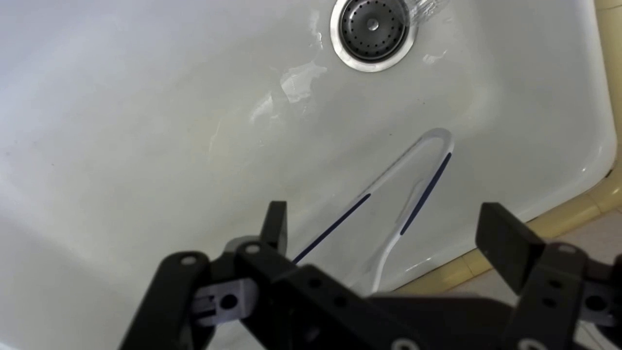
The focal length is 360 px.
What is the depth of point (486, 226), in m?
0.15
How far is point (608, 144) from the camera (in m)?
0.36
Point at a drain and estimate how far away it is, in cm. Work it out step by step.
Location: (374, 30)
Edge pixels: (340, 30), (406, 30)
Span in the image = 406 - 340 = 66 px
Real span ~ 8.4 cm
Distance = focal length * real span / span in the image = 360 * 8.4 / 66 = 45.8 cm
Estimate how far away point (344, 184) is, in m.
0.55
